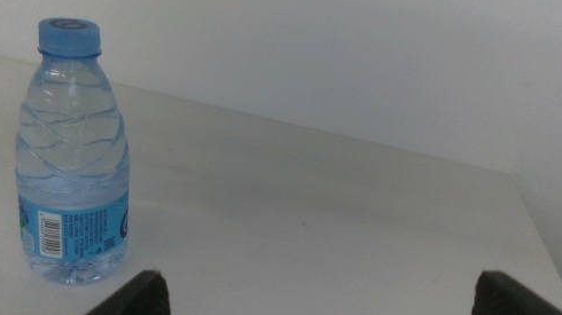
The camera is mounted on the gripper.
If I push the blue cap seen at <69, 34> from its right side, will it move away from the centre or toward the centre of the photo?
A: away from the centre
B: toward the centre
=> A: away from the centre
Which way should the gripper move sideways to bump into the blue cap seen at <69, 34>, left or right, from the camera's view?
A: right
B: left
=> B: left
